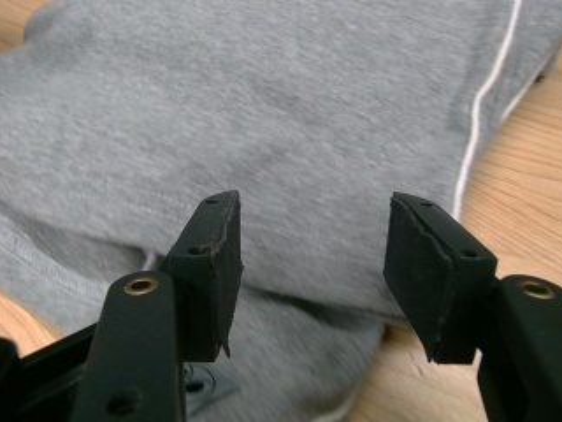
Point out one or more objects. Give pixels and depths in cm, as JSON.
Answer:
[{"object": "fabric", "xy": [264, 113], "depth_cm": 14.0}, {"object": "stitched hem", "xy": [18, 255], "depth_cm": 14.0}]

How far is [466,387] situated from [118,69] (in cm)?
17.3

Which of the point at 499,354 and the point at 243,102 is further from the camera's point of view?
the point at 243,102

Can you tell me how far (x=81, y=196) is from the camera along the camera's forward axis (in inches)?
4.93

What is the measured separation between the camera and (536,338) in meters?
0.055

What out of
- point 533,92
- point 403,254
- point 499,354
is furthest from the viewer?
point 533,92

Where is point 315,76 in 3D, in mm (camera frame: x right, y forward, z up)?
(13, 144, 51)

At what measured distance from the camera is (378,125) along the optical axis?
13.9 centimetres

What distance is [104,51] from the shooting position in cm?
16.5

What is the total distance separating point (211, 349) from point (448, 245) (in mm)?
50

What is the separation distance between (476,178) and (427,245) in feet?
0.291

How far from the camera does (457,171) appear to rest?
0.416 feet

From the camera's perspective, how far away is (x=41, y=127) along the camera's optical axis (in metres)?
0.142

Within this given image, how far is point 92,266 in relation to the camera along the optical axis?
0.420 feet

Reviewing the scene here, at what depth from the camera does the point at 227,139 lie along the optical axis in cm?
13.6

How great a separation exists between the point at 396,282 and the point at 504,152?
9.9 centimetres

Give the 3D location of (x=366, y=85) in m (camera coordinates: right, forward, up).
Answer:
(0.032, 0.143, 0.047)

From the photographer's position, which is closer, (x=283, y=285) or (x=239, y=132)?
(x=283, y=285)
